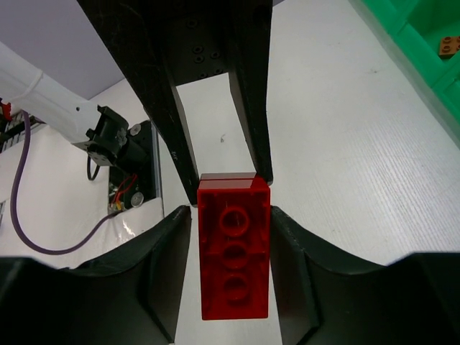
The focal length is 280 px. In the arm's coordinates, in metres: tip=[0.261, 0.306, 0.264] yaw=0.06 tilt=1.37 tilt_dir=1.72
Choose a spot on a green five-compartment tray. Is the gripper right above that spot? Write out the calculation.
Green five-compartment tray: pixel (417, 24)
Going straight down, the gripper lands at: (227, 210)
Error right in the picture: about 0.204 m
Error up in the picture: about 0.329 m
Picture right, in the arm's axes = (cos(yaw), sin(yaw)) = (cos(0.06), sin(0.06)) = (0.998, 0.060)
Picture up, in the arm's axes = (-sin(yaw), cos(yaw)) = (-0.060, 0.998)
Move = error right * picture right + error up * picture up = 0.204 * (0.998, 0.060) + 0.329 * (-0.060, 0.998) = (0.184, 0.341) m
New position = tip + move = (0.261, 0.306) + (0.184, 0.341) = (0.445, 0.647) m
Distance to move = sqrt(0.184^2 + 0.341^2) = 0.387 m
Lined up (within 0.02 m)? 0.387 >= 0.02, so no
